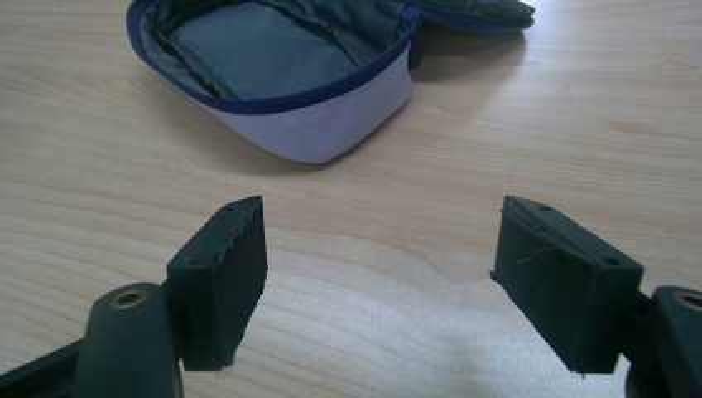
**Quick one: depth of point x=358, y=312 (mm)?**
About 150 mm

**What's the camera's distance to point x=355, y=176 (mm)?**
About 194 mm

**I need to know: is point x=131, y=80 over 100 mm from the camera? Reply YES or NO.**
YES

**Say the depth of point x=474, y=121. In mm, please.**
About 207 mm

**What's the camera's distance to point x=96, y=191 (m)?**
About 0.211 m

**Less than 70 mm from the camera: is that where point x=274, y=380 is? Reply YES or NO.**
NO

